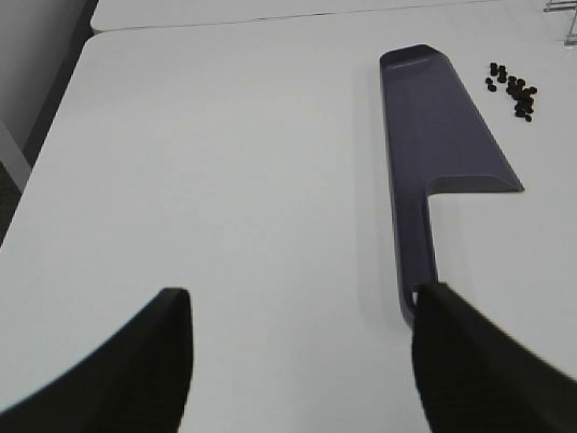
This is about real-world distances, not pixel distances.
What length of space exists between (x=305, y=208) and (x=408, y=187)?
91mm

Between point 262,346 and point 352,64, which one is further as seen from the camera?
point 352,64

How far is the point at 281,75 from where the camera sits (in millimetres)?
558

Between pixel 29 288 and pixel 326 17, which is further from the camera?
pixel 326 17

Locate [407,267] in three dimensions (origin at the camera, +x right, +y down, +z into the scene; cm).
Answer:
(9.1, 3.9, 40.7)

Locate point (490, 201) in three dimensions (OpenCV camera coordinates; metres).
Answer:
(0.168, -0.012, 0.440)

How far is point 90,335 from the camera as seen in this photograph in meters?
0.40

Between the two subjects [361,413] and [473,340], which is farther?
[361,413]

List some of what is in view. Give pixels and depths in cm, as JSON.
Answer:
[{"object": "dustpan", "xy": [433, 144], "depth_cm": 48.2}]

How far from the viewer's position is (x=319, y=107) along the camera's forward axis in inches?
20.68

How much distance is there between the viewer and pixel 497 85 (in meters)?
0.53

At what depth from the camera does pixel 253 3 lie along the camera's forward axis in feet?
2.12

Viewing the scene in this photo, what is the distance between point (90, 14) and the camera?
732 millimetres

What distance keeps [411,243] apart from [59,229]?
0.29m

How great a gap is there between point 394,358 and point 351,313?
0.04 m

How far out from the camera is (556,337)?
14.47 inches

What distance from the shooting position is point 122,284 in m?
0.42

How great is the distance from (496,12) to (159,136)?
1.338ft
